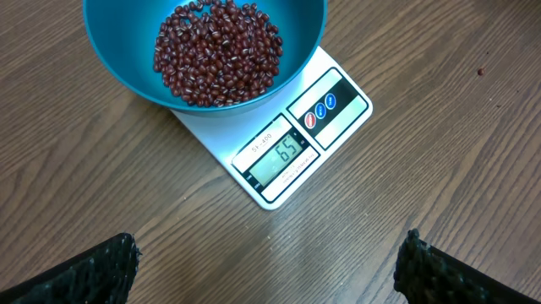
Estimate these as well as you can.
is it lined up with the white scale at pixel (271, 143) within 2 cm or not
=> no
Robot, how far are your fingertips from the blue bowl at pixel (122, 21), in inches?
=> around 8 in
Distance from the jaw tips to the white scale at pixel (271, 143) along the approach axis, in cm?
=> around 16 cm
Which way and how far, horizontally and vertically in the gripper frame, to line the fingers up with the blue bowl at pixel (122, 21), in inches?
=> left by 5 in, up by 3 in
